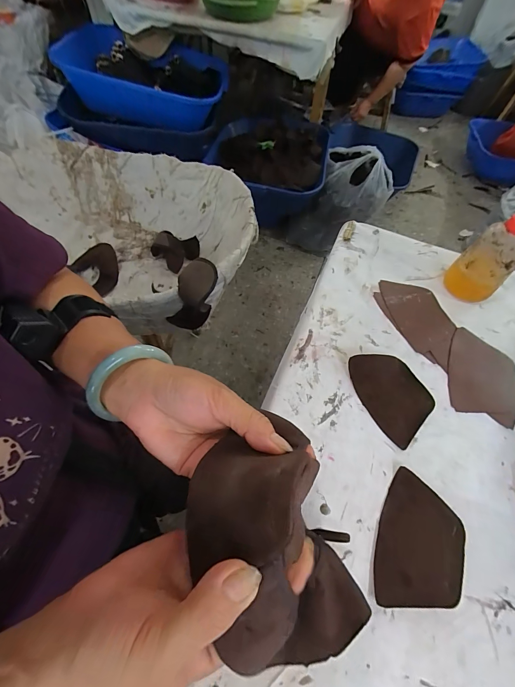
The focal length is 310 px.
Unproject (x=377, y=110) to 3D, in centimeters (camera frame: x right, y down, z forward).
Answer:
(71.4, -138.0, 182.5)

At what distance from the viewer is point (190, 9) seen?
3.901 feet

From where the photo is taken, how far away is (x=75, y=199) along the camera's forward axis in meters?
0.803

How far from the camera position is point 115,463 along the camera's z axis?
14.55 inches

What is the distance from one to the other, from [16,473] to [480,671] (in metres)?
0.385

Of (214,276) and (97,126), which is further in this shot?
(97,126)

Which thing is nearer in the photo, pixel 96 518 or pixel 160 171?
pixel 96 518

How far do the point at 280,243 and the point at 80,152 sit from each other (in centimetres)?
88.9

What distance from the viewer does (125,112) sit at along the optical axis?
3.864 ft

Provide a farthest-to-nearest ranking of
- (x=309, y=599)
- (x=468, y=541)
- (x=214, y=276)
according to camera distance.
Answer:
(x=214, y=276), (x=468, y=541), (x=309, y=599)

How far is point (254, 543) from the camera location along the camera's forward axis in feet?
0.494

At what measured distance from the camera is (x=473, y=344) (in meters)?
0.395

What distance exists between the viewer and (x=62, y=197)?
77.8 centimetres

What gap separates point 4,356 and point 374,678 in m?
0.363

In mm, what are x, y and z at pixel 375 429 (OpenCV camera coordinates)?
(127, 92, 332)

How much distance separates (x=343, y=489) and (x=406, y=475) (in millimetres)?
64

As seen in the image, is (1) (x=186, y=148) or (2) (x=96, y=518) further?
(1) (x=186, y=148)

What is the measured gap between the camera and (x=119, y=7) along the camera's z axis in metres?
1.205

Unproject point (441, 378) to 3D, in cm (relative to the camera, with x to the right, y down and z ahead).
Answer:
(22.0, 4.2, 36.8)

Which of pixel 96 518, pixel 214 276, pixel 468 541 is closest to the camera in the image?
pixel 468 541

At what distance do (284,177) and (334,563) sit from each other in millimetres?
1429

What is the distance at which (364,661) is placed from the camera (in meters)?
0.236

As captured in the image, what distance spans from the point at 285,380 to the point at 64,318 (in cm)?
23.2
